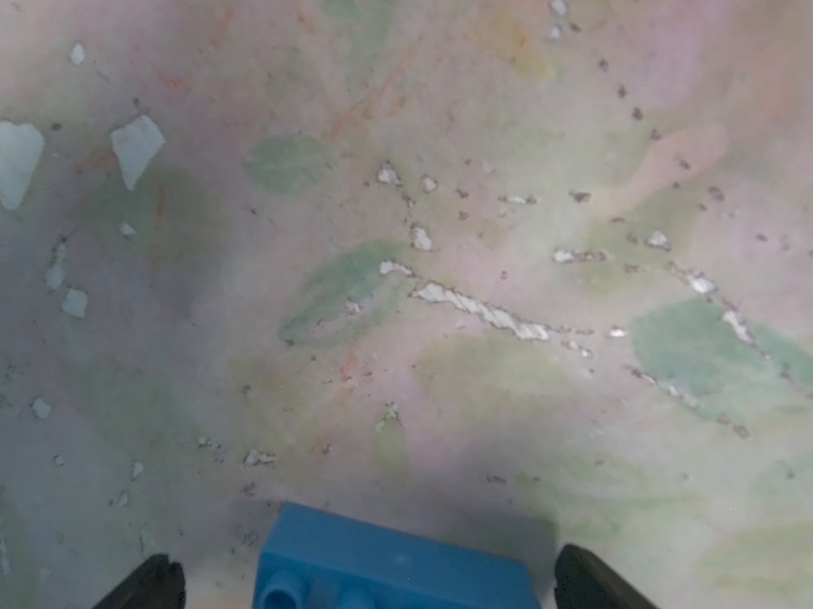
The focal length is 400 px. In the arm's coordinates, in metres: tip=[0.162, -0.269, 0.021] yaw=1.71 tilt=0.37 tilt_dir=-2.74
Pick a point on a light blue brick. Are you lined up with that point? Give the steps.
Light blue brick: at (397, 593)
Spot straight below the gripper: (368, 558)
Error right in the picture ≈ 0.007 m
Error up in the picture ≈ 0.000 m
Picture right, in the arm's axes = (cos(yaw), sin(yaw)) = (cos(1.71), sin(1.71)) = (-0.139, 0.990)
Picture up, in the arm's axes = (-sin(yaw), cos(yaw)) = (-0.990, -0.139)
Move = error right × picture right + error up × picture up = 0.007 × (-0.139, 0.990) + 0.000 × (-0.990, -0.139) = (-0.001, 0.007) m
New position = tip + move = (0.162, -0.269) + (-0.001, 0.007) = (0.161, -0.262) m
Length of the move = √((-0.001)² + 0.007²) = 0.007 m
Lined up (within 0.02 m)? 0.007 < 0.02, so yes
